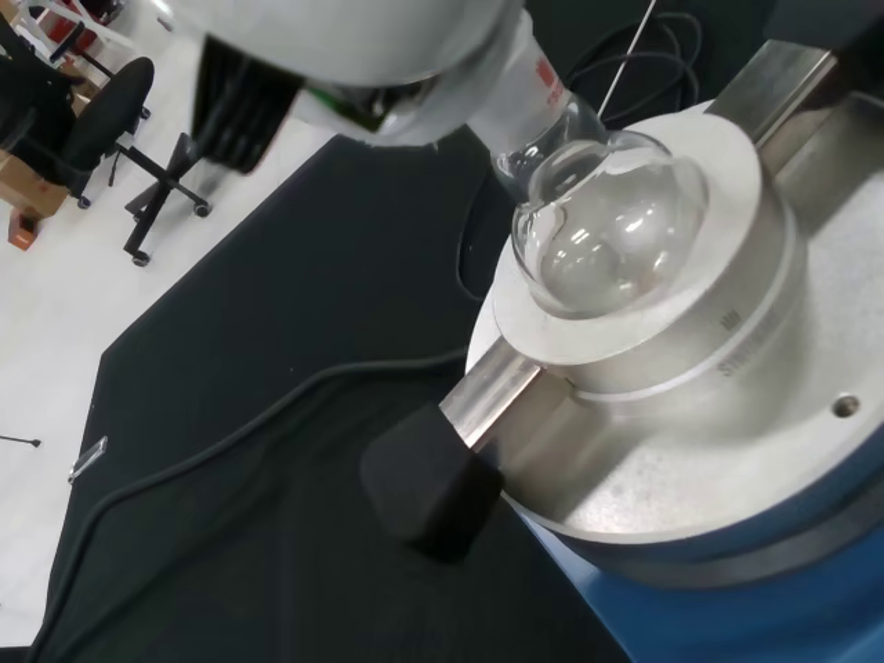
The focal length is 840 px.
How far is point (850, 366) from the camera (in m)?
0.19
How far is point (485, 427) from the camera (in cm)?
21.7
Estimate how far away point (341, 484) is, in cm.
43.2
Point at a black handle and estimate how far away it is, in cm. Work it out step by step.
Position in the image: (434, 493)
Edges: (387, 528), (469, 449)
Size in the image = √((469 - 387)² + (528 - 449)²) = 114 px
Actual size ≈ 2.9 cm
Distance from the camera = focal length × actual size / size in the image = 840 × 2.9 / 114 = 21.4 cm
